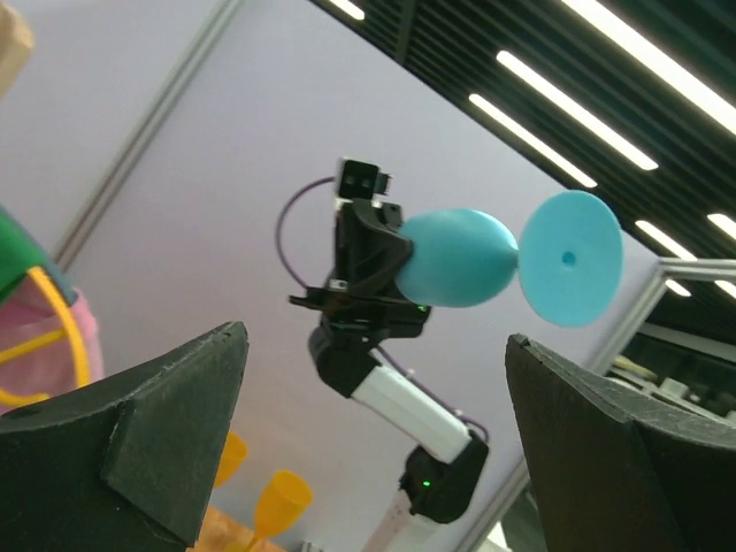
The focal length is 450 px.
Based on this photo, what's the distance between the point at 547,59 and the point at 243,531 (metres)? Around 2.547 metres.
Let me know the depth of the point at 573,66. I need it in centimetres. Depth: 231.7 centimetres.
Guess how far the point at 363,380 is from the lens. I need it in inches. Depth: 20.2 inches.
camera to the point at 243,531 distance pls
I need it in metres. Approximately 0.866 metres.
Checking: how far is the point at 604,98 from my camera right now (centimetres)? 238.8 centimetres.
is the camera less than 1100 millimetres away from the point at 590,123 no
